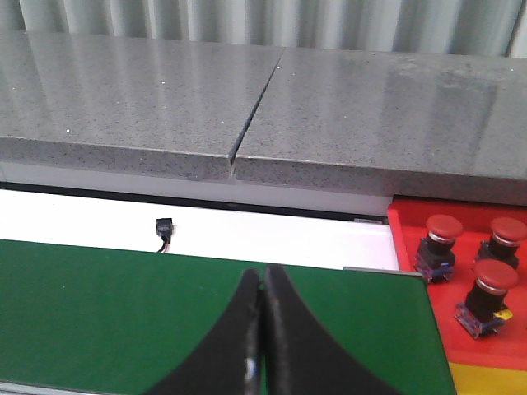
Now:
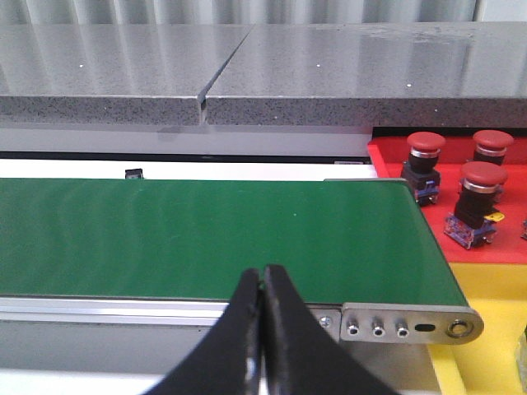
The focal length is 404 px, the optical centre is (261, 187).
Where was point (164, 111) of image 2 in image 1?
[196, 166]
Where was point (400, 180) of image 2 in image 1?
[416, 275]
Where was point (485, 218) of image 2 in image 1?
[494, 314]
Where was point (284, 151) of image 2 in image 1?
[306, 206]
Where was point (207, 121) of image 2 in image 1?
[236, 176]
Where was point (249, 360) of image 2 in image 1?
on the gripper
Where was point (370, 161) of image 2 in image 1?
[388, 224]
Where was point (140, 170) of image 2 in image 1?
[170, 220]
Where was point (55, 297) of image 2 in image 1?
out of view
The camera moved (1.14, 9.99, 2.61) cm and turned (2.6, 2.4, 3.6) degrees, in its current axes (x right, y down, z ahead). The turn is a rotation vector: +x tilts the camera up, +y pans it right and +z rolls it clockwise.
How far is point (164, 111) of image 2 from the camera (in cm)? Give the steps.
In image 1: (196, 166)
Lens distortion: small
With the camera's turn undone = (196, 166) rotated by (-2.6, -2.4, -3.6) degrees = (178, 189)
Parallax in y = 189 - 111 = 78 px
Pixels from centre = 189 - 187 = 2 px
Depth = (focal length * move down - pixels from centre * move ahead) / parallax = (404 * 9.99 - 2 * 2.61) / 78 = (4035.96 - 5.22) / 78 = 4030.74 / 78 = 51.7 cm
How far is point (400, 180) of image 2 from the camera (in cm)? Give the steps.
In image 1: (416, 275)
Lens distortion: small
With the camera's turn undone = (416, 275) rotated by (-2.6, -2.4, -3.6) degrees = (404, 284)
Parallax in y = 284 - 180 = 104 px
Pixels from centre = 284 - 187 = 97 px
Depth = (focal length * move down - pixels from centre * move ahead) / parallax = (404 * 9.99 - 97 * 2.61) / 104 = (4035.96 - 253.17) / 104 = 3782.79 / 104 = 36.4 cm
